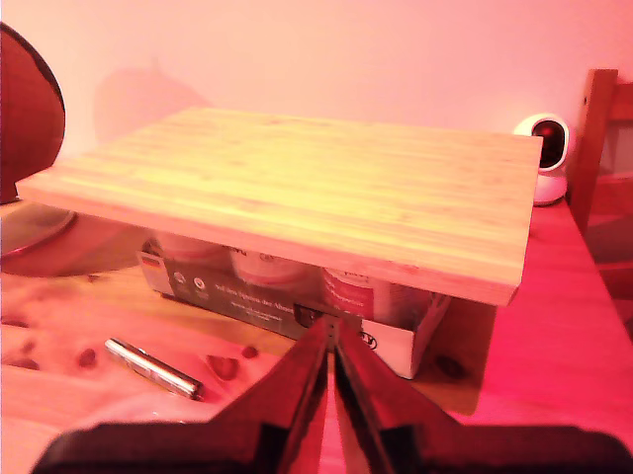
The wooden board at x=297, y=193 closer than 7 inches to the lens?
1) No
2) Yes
1
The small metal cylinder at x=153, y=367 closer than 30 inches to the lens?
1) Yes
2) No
1
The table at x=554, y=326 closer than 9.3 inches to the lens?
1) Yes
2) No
2
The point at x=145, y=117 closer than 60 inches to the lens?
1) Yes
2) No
1
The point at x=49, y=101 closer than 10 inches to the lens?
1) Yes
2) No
2
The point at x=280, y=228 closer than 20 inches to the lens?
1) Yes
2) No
1
